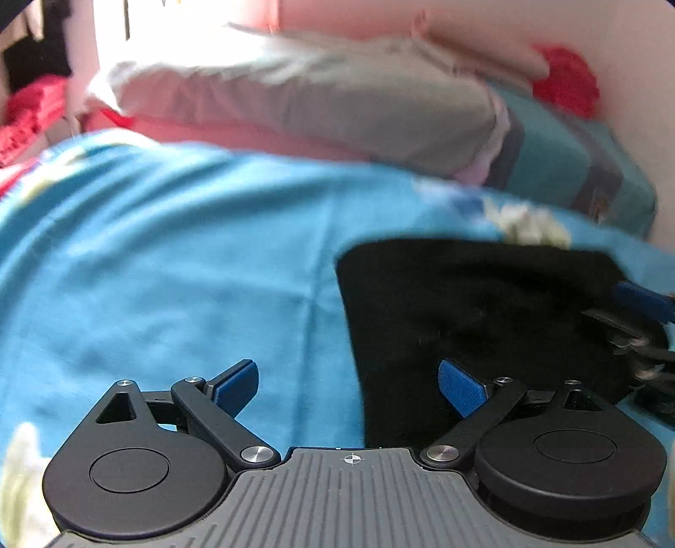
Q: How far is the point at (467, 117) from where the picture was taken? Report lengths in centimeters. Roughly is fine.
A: Around 61 cm.
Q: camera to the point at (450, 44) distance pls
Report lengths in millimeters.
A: Around 744 mm.
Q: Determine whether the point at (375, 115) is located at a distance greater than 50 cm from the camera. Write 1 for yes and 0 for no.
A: 1
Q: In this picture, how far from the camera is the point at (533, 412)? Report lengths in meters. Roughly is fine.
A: Around 0.08 m.
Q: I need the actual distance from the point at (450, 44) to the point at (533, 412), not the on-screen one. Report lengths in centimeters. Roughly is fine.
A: Around 108 cm.
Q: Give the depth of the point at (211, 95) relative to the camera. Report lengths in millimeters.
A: Around 568 mm.
